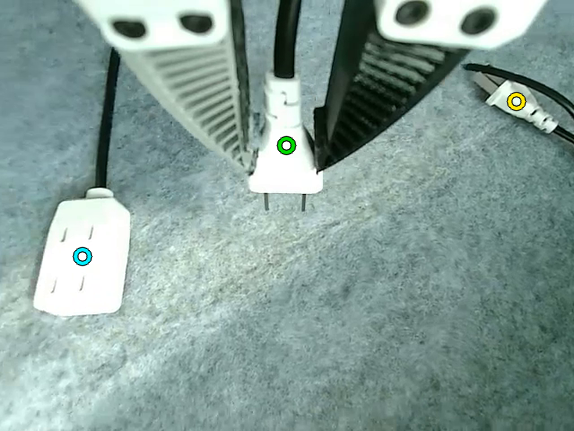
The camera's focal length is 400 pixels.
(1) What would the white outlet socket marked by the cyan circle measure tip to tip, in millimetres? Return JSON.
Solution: {"value_mm": 51}
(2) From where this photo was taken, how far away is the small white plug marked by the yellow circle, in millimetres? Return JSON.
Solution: {"value_mm": 228}
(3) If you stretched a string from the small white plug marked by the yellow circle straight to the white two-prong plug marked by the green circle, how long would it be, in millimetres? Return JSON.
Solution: {"value_mm": 169}
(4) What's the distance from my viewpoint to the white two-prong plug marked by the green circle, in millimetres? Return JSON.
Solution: {"value_mm": 126}
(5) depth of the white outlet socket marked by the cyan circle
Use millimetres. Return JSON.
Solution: {"value_mm": 172}
